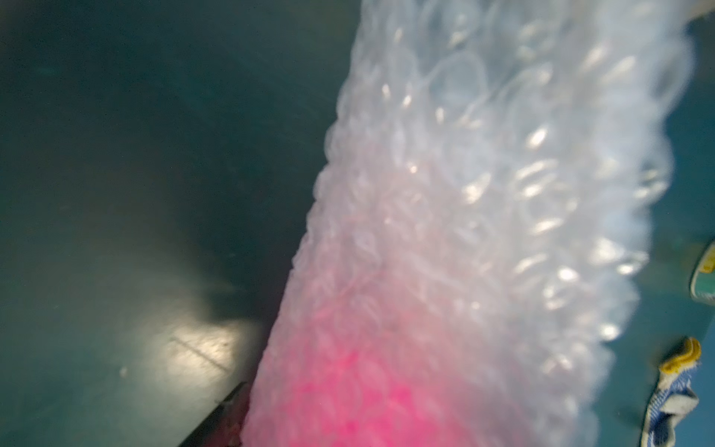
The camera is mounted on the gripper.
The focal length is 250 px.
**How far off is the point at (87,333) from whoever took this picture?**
9.7 centimetres.

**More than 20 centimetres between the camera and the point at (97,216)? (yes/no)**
No.

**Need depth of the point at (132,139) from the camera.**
8.8 centimetres.

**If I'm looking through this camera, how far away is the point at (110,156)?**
8.7 centimetres.

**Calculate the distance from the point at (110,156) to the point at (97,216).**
2.1 centimetres.

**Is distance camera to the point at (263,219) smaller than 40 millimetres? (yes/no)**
No.

